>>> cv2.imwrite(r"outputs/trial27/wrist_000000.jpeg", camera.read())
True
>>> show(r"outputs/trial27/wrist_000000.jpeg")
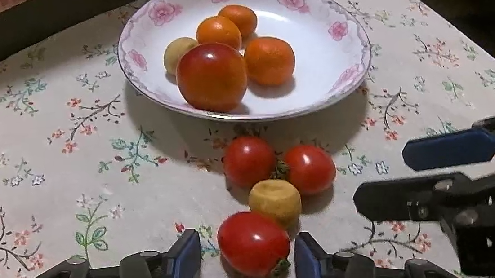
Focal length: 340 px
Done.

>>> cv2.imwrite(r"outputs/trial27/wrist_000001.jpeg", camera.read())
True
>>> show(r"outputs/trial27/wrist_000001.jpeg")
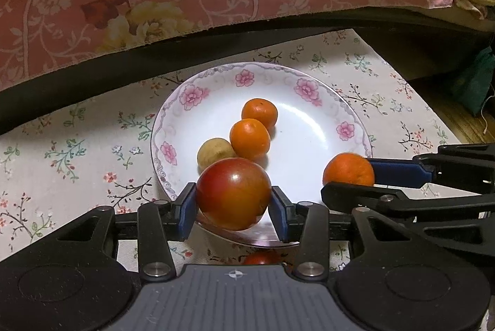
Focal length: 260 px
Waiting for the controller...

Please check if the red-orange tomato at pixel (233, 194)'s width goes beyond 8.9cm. No
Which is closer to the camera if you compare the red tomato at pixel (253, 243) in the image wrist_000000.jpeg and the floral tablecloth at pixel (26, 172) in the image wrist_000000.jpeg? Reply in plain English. The red tomato is nearer.
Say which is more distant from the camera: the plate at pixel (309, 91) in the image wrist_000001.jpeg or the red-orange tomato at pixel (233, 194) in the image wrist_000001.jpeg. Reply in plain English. The plate is farther.
